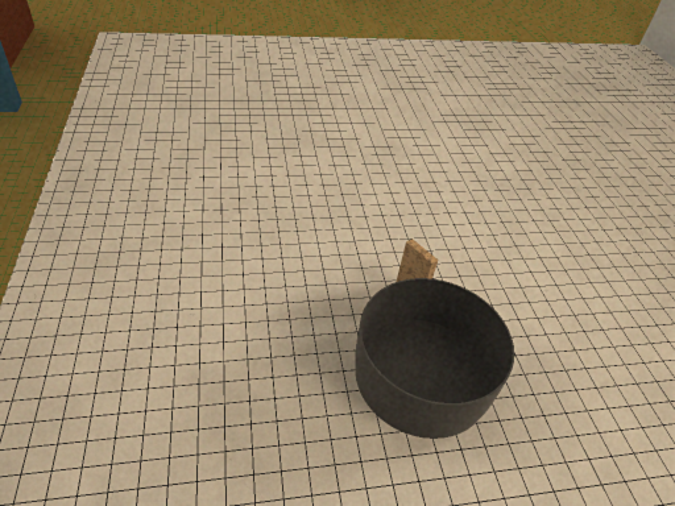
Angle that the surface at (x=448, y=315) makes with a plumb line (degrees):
4
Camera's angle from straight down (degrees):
46
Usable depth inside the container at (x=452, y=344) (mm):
50
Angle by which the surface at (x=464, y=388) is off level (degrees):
0
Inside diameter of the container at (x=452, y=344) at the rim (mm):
114
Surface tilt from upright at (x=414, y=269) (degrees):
0
